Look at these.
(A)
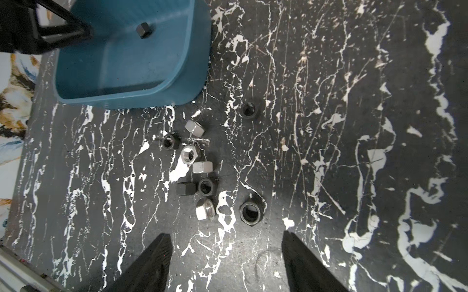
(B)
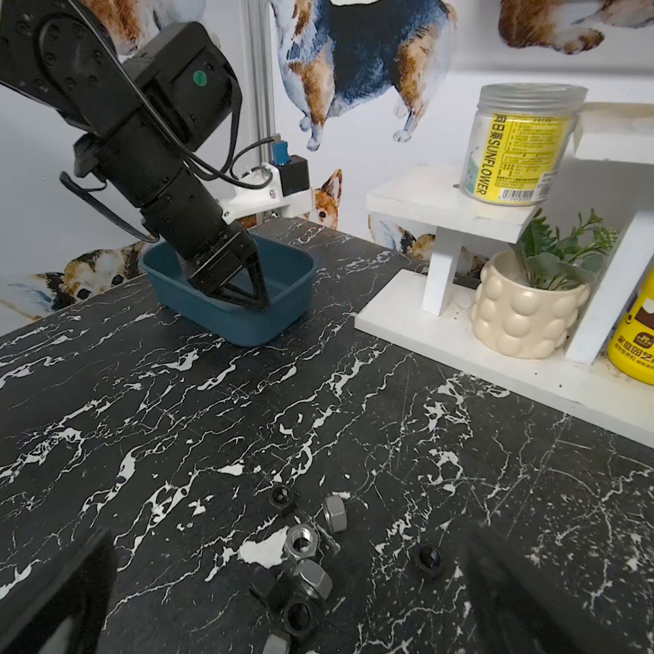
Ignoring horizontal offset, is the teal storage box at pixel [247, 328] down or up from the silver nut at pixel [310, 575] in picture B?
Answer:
up
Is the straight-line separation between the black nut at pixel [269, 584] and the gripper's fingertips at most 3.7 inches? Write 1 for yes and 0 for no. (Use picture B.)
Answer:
0
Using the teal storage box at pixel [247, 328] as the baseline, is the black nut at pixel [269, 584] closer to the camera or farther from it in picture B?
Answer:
closer
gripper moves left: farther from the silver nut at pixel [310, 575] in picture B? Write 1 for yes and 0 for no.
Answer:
1
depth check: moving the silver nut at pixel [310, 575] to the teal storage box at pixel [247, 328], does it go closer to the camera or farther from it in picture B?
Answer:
farther
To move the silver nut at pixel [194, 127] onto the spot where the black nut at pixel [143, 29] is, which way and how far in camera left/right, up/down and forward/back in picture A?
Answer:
left 3.9 inches, then up 6.3 inches, then forward 2.9 inches
